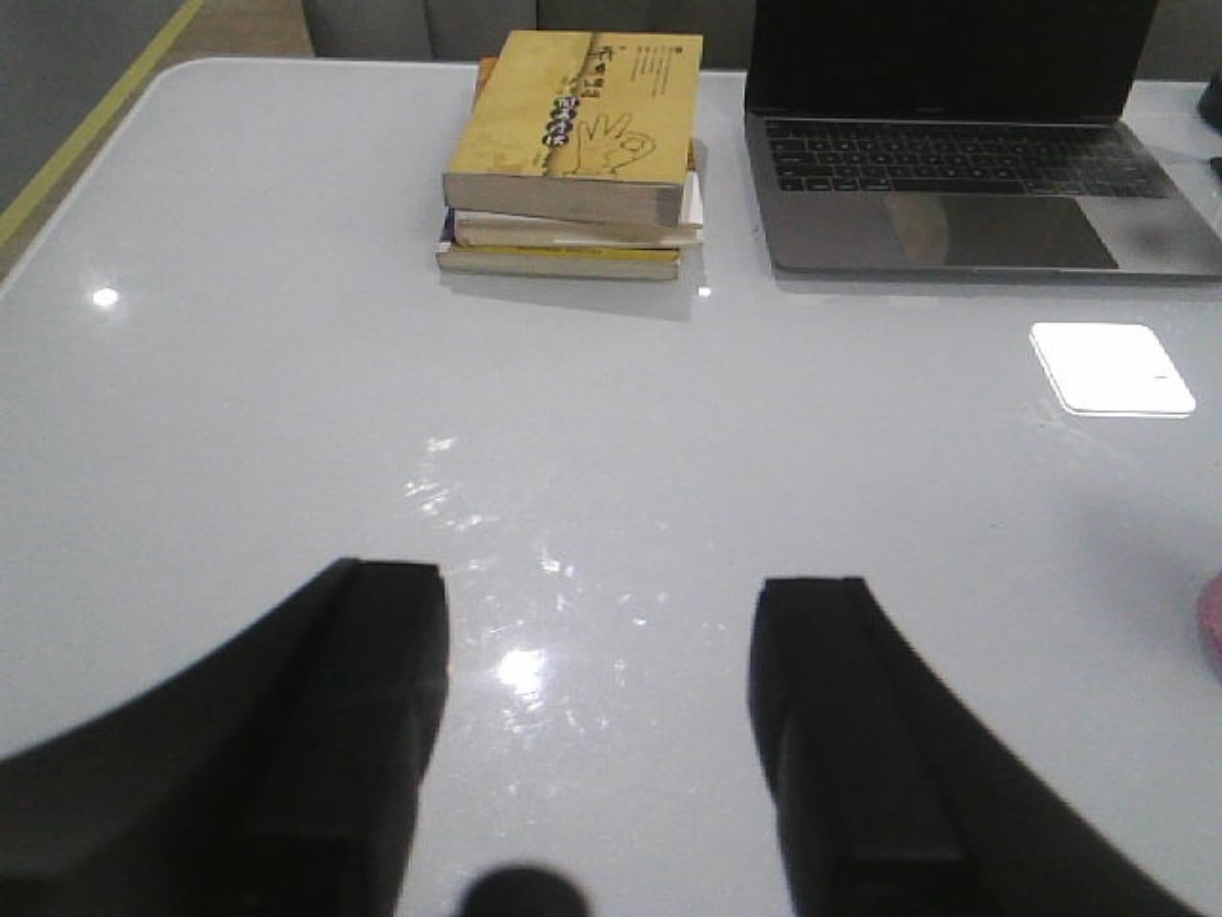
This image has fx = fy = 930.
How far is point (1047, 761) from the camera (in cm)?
37.5
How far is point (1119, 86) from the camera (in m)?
0.733
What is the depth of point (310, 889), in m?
0.076
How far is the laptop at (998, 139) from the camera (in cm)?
71.7
